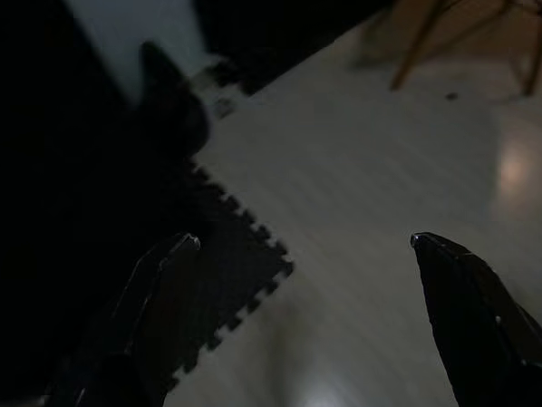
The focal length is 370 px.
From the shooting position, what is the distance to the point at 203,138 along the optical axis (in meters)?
0.924

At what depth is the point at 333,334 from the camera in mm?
761

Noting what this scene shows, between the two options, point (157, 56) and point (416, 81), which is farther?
point (416, 81)

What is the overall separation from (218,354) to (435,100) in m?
0.825

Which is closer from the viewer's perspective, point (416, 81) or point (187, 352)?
point (187, 352)

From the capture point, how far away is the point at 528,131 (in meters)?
0.898

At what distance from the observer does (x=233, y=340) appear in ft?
2.513

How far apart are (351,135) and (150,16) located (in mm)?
539

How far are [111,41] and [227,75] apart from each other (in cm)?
29.5

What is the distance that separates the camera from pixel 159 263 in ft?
0.280

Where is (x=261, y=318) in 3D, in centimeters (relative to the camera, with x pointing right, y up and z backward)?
(-2.0, -24.5, -78.2)

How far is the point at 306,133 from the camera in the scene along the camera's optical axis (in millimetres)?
946

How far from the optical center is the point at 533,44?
1.021 meters

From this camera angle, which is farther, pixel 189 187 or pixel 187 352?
pixel 189 187

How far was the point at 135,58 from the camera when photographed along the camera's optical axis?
2.745 ft

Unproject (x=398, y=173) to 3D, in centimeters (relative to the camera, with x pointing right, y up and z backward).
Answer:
(30.7, 7.2, -88.0)

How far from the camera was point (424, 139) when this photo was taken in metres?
0.912

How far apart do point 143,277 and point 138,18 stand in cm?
86.3

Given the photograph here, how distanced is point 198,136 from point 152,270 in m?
0.846

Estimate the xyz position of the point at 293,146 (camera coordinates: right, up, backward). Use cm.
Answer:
(5.6, 14.5, -93.4)

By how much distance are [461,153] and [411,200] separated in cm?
18.4
